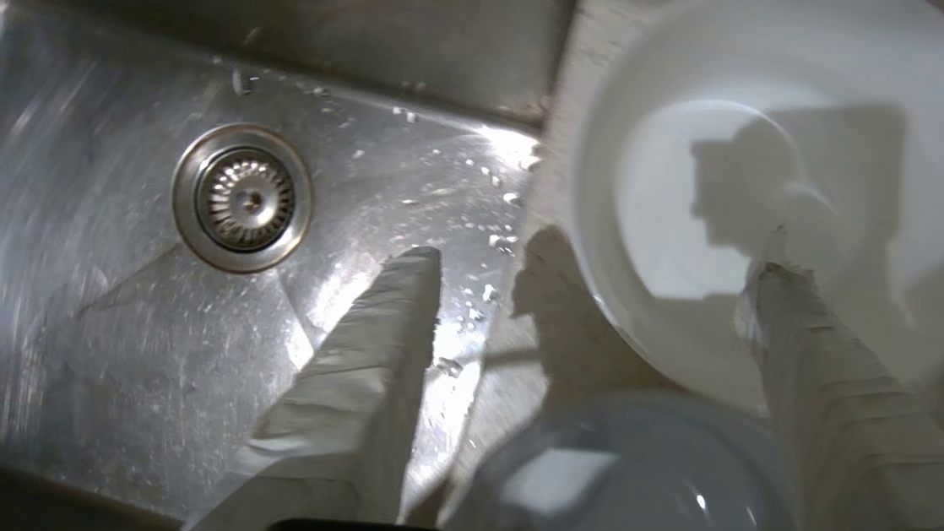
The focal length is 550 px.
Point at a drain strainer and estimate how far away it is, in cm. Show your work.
Pixel: (241, 188)
Edge pixels: (242, 125), (242, 272)
Size in pixels = 272 - 125 = 147 px
Physical size ≈ 11.9 cm
Distance from the camera = focal length * physical size / size in pixels = 550 * 11.9 / 147 = 44.5 cm
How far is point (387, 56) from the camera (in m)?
0.383
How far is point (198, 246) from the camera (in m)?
0.440
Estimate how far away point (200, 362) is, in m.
0.433
